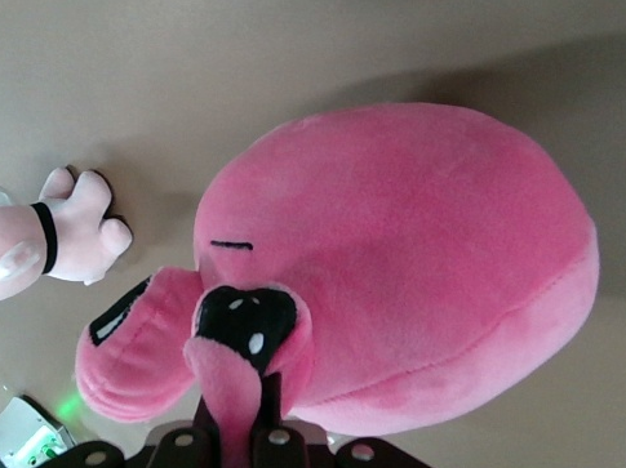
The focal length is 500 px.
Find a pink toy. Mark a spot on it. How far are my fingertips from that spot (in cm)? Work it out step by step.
Where the fingertips would meet: at (243, 397), depth ≈ 16.4 cm
Pink toy: at (398, 253), depth ≈ 15.7 cm
Forward = object depth − fingertip depth = 15.7 − 16.4 = -0.7 cm
Right of the fingertips ≈ 4.9 cm
Down from the fingertips ≈ -4.8 cm
Distance = √(forward² + right² + down²) = √((-0.7)² + 4.9² + (-4.8)²) = 6.9 cm
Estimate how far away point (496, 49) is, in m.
0.268
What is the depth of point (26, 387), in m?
1.072
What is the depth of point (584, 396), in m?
0.349
